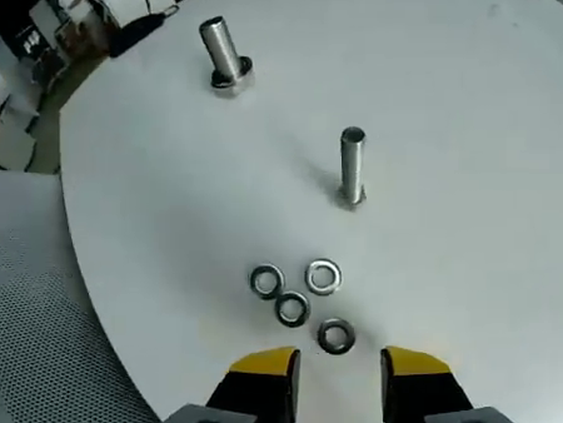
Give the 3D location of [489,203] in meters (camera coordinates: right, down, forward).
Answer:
(0.125, -0.008, 0.125)

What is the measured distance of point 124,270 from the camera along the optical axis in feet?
0.543

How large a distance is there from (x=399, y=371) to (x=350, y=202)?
0.091m

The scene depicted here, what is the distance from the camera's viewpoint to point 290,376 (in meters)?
0.078

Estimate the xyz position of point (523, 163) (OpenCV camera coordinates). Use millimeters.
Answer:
(167, -40, 127)

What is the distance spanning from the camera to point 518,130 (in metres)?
0.136

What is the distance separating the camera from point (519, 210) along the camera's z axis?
4.63 inches

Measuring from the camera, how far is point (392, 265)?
12.7 centimetres

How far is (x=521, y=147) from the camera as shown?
5.18 inches

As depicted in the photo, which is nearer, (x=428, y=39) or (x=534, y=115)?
(x=534, y=115)

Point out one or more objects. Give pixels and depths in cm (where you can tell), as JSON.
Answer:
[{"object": "white table", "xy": [509, 158], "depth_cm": 13.1}, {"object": "slim threaded stud", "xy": [352, 165], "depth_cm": 10.7}, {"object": "mesh chair", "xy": [9, 346]}]

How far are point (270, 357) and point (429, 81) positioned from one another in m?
0.213

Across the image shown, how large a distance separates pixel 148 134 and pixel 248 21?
0.173 m

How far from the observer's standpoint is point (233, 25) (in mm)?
255

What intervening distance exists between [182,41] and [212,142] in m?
0.203

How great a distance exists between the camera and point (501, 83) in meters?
0.155

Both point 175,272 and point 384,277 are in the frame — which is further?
point 175,272

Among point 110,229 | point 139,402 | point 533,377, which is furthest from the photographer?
point 110,229
